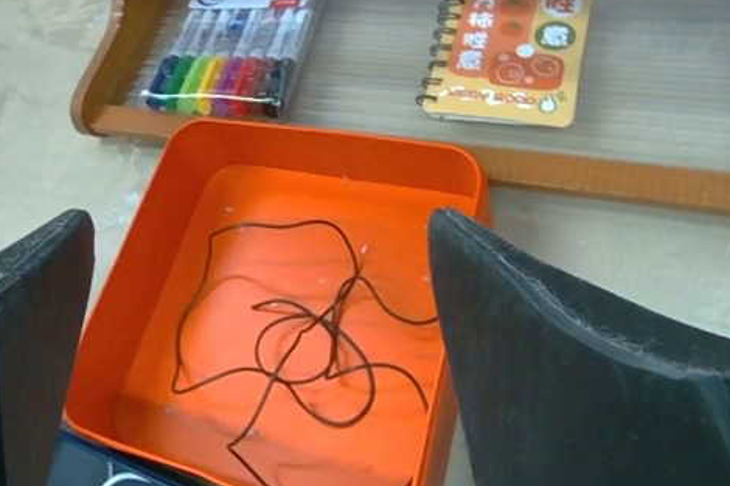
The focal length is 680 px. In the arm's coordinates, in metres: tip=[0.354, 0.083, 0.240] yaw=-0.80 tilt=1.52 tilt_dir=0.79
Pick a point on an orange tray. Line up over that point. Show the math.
Orange tray: pixel (241, 171)
Where the gripper would land: (425, 440)
Offset right in the picture ≈ -0.096 m
Offset up in the picture ≈ 0.173 m
Picture right, in the arm's axes = (cos(yaw), sin(yaw)) = (cos(-0.80), sin(-0.80)) = (0.697, -0.717)
Picture up, in the arm's axes = (-sin(yaw), cos(yaw)) = (0.717, 0.697)
Move = offset right × picture right + offset up × picture up = -0.096 × (0.697, -0.717) + 0.173 × (0.717, 0.697) = (0.057, 0.189) m
Goal = tip + move = (0.354, 0.083) + (0.057, 0.189) = (0.411, 0.272) m
Distance to move = √(0.057² + 0.189²) = 0.197 m
Lined up already (within 0.02 m)? 0.197 ≥ 0.02, so no
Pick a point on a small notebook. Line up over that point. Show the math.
Small notebook: pixel (511, 33)
Where the gripper would land: (425, 440)
Offset right in the picture ≈ 0.085 m
Offset up in the picture ≈ 0.213 m
Picture right, in the arm's axes = (cos(yaw), sin(yaw)) = (cos(-0.80), sin(-0.80)) = (0.697, -0.717)
Picture up, in the arm's axes = (-sin(yaw), cos(yaw)) = (0.717, 0.697)
Move = offset right × picture right + offset up × picture up = 0.085 × (0.697, -0.717) + 0.213 × (0.717, 0.697) = (0.212, 0.088) m
Goal = tip + move = (0.354, 0.083) + (0.212, 0.088) = (0.566, 0.171) m
Distance to move = √(0.212² + 0.088²) = 0.230 m
Lined up already (within 0.02 m)? 0.230 ≥ 0.02, so no
